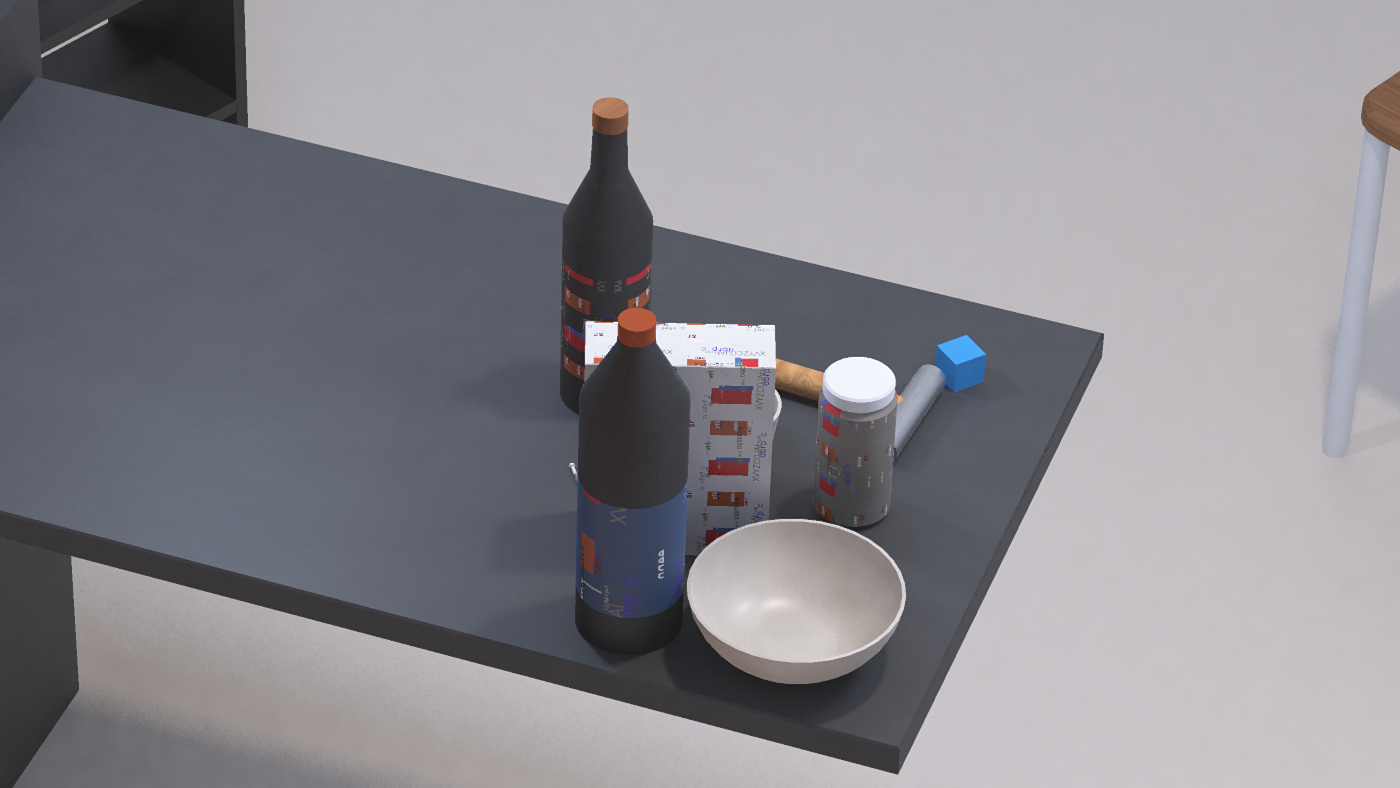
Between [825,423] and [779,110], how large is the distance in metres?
1.878

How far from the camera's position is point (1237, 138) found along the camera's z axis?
616.8cm

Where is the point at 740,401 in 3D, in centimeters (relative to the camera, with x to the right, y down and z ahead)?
(3.3, 0.6, 426.3)

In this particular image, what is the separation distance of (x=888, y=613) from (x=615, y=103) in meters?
0.480

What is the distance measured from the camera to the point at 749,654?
4.183 metres

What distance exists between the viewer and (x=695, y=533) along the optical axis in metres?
4.351

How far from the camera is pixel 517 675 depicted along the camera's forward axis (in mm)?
5399

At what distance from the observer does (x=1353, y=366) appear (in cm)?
563.3

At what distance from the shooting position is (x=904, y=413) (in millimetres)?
4479

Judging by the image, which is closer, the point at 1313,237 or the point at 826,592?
the point at 826,592

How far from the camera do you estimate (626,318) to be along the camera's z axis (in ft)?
13.477

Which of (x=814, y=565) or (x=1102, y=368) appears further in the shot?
(x=1102, y=368)

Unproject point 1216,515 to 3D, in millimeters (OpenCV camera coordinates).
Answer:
(552, 130, 5631)

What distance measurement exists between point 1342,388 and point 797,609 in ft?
4.870

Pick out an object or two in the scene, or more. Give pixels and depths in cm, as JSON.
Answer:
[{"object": "bottle", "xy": [632, 494], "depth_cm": 416.1}, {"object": "jar", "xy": [855, 442], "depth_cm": 433.5}]

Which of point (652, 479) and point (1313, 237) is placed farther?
point (1313, 237)

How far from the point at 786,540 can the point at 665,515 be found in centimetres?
16.6

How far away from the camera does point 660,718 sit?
5355 mm
